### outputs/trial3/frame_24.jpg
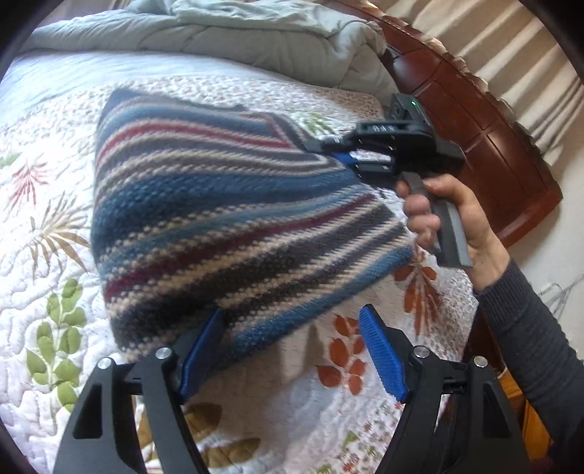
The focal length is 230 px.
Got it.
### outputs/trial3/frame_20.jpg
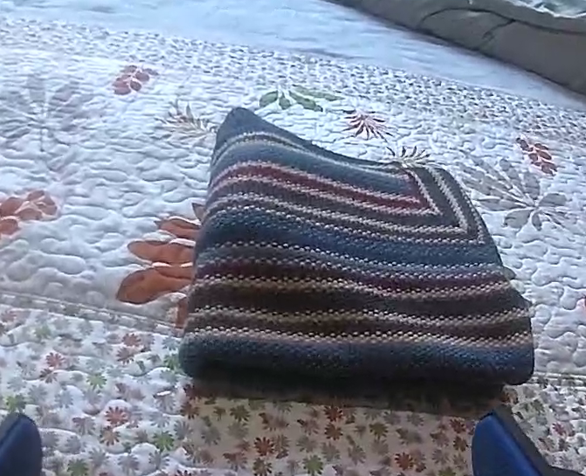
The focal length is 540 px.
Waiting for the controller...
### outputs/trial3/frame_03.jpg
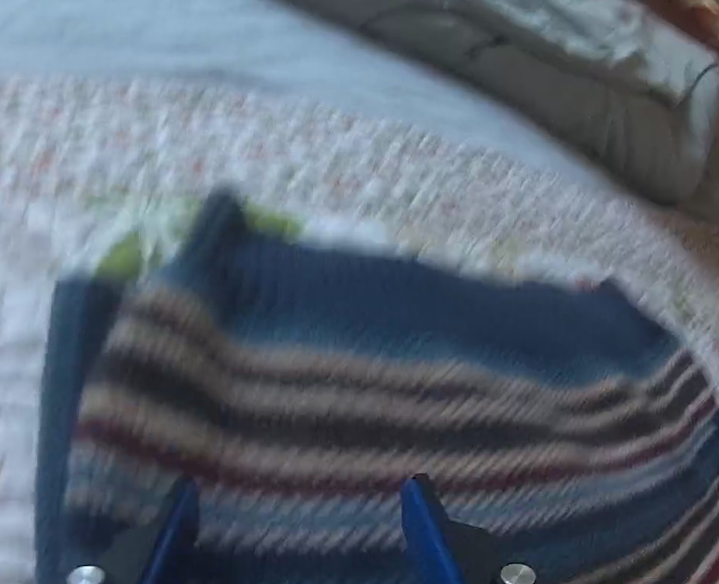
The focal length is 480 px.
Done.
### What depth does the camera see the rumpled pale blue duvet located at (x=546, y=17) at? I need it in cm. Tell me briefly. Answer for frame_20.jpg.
Maybe 99.6 centimetres.

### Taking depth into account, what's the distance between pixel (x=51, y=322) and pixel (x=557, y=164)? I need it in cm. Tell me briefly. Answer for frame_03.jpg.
About 62.3 centimetres.

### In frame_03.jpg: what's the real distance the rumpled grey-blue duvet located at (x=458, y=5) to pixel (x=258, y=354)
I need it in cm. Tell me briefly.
Just about 66.8 centimetres.

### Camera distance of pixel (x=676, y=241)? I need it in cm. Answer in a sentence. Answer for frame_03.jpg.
It's roughly 68.1 centimetres from the lens.

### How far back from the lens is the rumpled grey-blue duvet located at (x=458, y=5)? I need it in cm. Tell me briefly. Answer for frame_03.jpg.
61.6 centimetres.

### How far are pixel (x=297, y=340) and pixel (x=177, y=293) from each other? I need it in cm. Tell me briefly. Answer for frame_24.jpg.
About 10.8 centimetres.

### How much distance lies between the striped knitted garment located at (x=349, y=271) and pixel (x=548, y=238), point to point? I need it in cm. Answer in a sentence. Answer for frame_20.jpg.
I get 32.1 centimetres.

